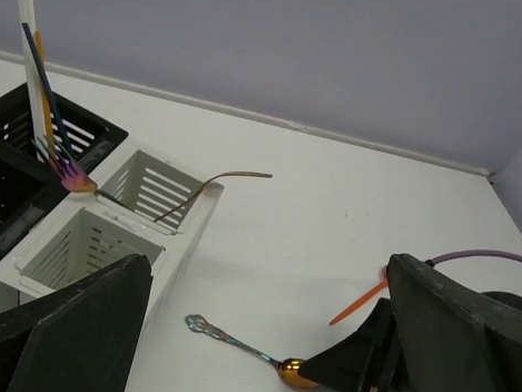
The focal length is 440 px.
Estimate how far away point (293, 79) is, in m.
0.759
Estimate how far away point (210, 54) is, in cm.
69.6
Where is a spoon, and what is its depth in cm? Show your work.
Pixel: (286, 368)
Edge pixels: (187, 324), (297, 373)
Span in the image = √((297 − 187)² + (373 − 324)²) = 120 px
Real span ≈ 12.8 cm
Distance = focal length × real span ÷ span in the image = 440 × 12.8 ÷ 120 = 46.9 cm
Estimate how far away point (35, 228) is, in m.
0.320
